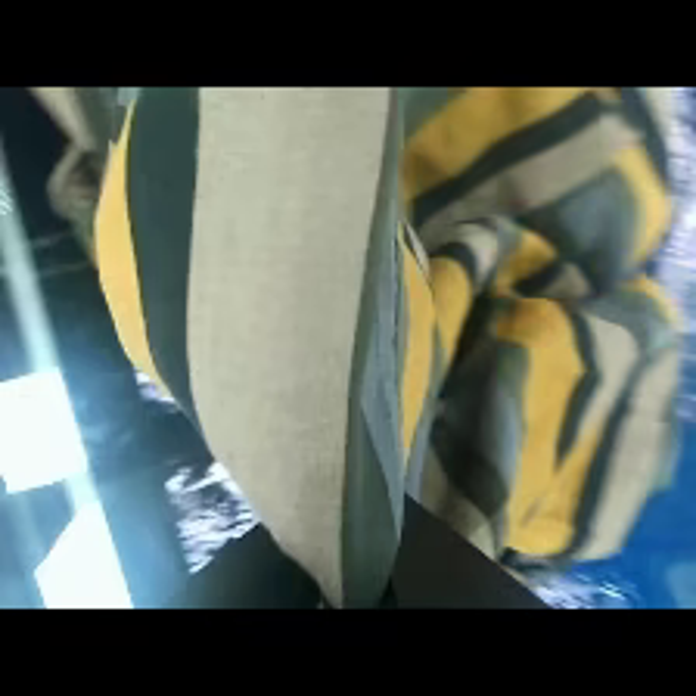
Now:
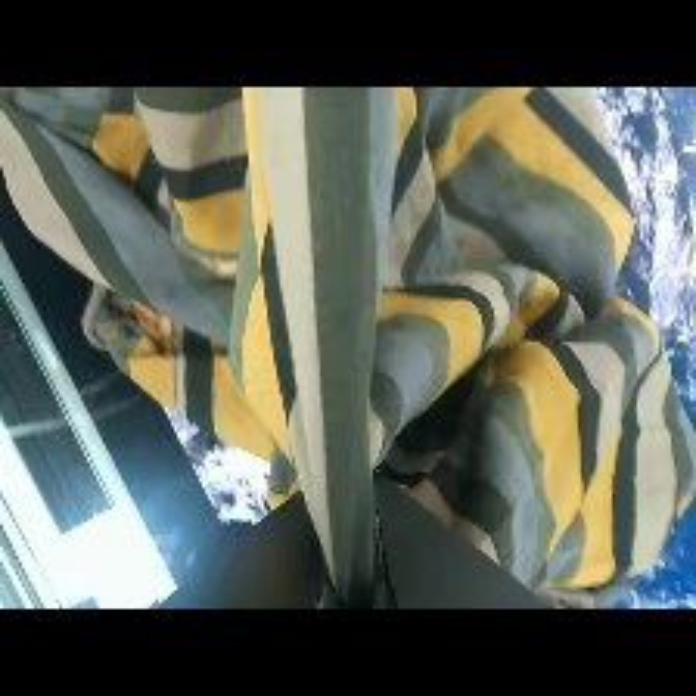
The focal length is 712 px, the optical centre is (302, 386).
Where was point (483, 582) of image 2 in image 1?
on the gripper
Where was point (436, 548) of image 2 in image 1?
on the gripper
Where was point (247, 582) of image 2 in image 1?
on the gripper
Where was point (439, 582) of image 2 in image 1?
on the gripper
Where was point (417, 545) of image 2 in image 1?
on the gripper
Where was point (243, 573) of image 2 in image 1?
on the gripper
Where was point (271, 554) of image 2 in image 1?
on the gripper
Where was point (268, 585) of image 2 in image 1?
on the gripper
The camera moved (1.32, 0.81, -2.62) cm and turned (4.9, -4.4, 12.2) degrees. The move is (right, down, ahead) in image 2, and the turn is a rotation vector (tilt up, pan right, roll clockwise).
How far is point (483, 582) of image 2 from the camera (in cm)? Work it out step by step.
Same point in image 1: it moves with the camera, so can't triangulate
Depth ~ 10.9 cm
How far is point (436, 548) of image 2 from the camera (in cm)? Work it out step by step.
Same point in image 1: it moves with the camera, so can't triangulate
Depth ~ 12.2 cm
